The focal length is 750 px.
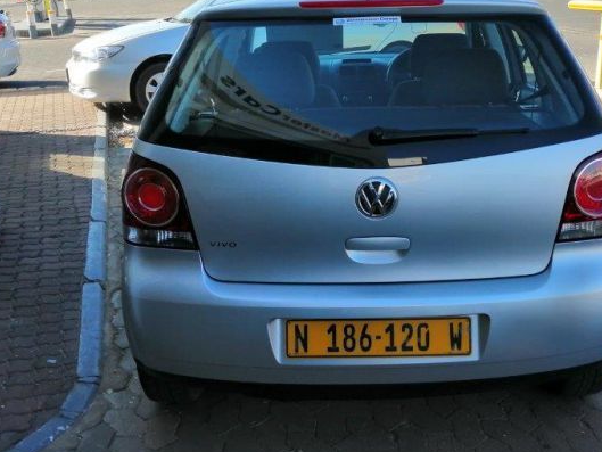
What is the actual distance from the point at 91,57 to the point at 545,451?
7.28 m

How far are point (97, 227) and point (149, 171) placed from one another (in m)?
2.89

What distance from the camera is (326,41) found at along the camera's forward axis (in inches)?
122

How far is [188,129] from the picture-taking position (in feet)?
8.39

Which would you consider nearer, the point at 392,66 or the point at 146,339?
the point at 146,339

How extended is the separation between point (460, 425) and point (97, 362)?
1702mm

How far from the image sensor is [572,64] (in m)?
2.64

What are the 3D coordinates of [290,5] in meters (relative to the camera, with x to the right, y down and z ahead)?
(-0.03, -0.75, 2.56)

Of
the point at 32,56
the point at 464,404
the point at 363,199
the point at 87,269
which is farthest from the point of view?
the point at 32,56

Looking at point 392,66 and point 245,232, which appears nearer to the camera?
point 245,232

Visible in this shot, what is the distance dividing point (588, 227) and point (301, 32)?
4.14ft

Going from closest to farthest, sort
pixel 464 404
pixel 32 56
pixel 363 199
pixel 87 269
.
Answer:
pixel 363 199
pixel 464 404
pixel 87 269
pixel 32 56

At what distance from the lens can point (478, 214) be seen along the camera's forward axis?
7.86 ft

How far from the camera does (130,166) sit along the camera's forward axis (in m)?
2.64

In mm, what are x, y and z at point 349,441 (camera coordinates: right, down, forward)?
(192, 841, 2934)

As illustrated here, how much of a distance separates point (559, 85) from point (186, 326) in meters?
1.54

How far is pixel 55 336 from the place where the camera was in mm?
3859

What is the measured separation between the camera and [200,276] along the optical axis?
8.22 ft

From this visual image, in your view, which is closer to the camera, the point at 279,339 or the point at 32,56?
the point at 279,339

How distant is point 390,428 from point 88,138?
5.95 meters

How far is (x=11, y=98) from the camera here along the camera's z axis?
1087cm

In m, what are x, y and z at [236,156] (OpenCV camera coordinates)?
(-0.21, -0.22, 2.46)

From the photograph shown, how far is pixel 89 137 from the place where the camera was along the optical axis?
812cm
